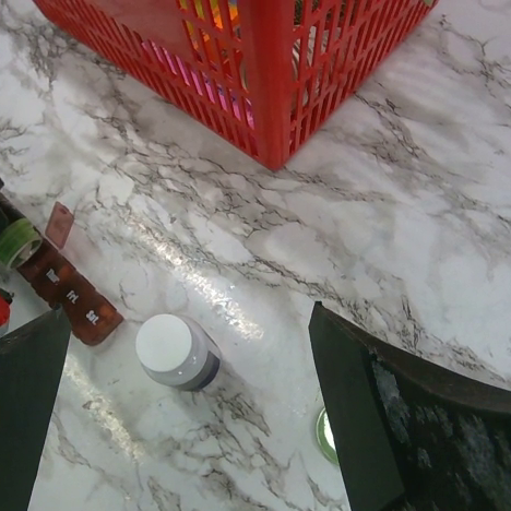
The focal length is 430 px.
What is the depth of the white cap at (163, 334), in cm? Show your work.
Physical size ≈ 3.7 cm
Opposite edges: (163, 315), (163, 371)
Apparent size = 371 − 315 = 56 px
Depth = focal length × physical size / apparent size = 430 × 3.7 / 56 = 28.4 cm
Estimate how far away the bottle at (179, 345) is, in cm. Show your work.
Physical size ≈ 4.9 cm
Opposite edges: (168, 386), (187, 318)
Apparent size = √((187 − 168)² + (386 − 318)²) = 71 px
Depth = focal length × physical size / apparent size = 430 × 4.9 / 71 = 29.7 cm
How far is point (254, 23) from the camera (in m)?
0.230
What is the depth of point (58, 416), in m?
0.366
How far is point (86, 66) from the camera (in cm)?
50.7
